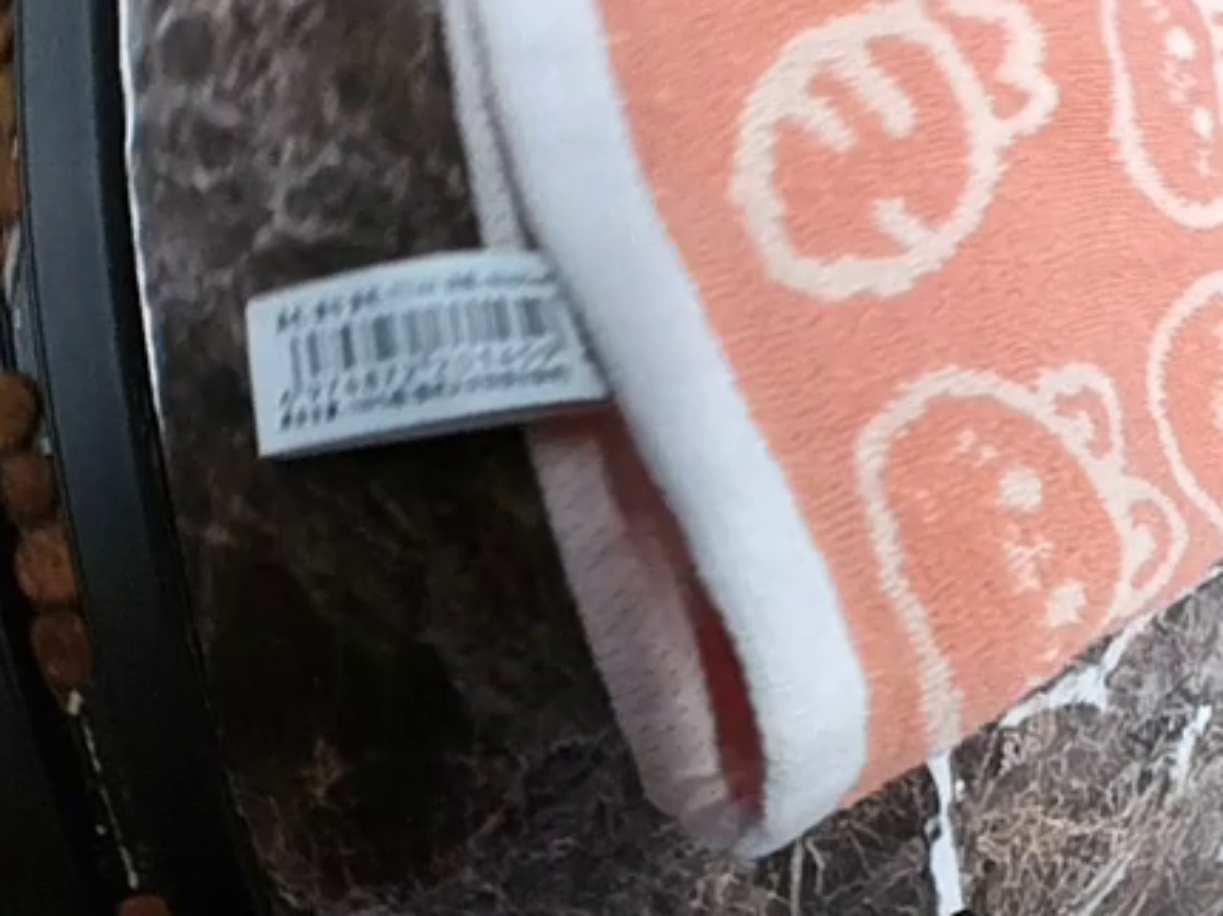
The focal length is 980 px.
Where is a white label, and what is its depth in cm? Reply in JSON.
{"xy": [442, 342], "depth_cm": 8.5}
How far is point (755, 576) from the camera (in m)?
0.092
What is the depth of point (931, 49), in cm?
11.2
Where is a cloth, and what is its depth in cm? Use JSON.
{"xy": [991, 265], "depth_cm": 11.5}
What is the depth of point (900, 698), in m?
0.101
